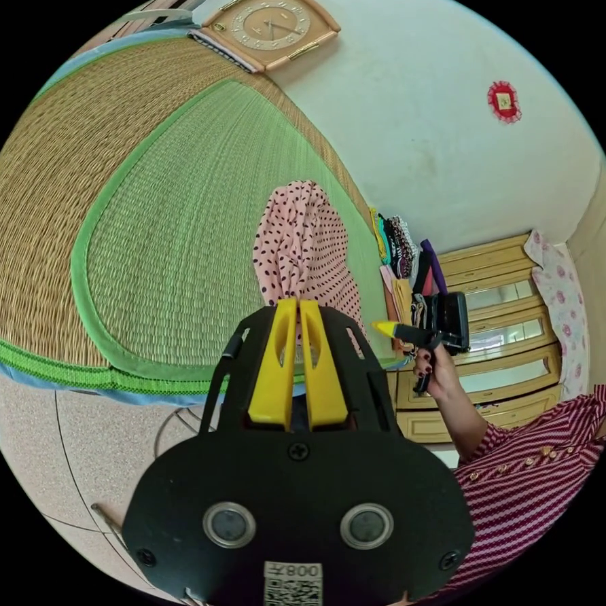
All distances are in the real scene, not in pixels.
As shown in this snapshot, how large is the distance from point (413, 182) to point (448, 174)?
30.7cm

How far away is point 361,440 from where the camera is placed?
48 millimetres

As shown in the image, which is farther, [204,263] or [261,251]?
[261,251]

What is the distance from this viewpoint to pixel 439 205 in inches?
51.36

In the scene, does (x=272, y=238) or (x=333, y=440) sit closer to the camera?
(x=333, y=440)

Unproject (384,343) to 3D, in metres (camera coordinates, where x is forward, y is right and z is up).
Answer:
(0.911, 0.419, -0.204)

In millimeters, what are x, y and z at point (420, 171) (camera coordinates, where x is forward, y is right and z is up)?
(1033, 854, 951)

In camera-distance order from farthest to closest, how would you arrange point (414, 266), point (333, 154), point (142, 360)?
point (414, 266)
point (333, 154)
point (142, 360)

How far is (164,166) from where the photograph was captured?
189mm

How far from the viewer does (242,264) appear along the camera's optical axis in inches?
11.25

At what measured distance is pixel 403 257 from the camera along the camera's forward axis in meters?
1.261

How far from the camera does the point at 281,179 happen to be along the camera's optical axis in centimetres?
42.7

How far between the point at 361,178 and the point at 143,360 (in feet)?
4.966

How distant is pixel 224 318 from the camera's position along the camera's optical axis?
239mm

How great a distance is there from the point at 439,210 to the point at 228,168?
1841 mm

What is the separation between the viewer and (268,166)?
391 millimetres

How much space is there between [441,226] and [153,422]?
2.634 m

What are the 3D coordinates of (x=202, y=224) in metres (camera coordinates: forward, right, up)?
(0.236, -0.143, 0.112)

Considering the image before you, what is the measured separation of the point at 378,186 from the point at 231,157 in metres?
1.315

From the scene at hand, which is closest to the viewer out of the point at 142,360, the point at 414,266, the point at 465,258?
the point at 142,360

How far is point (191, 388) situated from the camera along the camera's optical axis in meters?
0.179

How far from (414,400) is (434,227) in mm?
1821

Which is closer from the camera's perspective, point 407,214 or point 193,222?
point 193,222
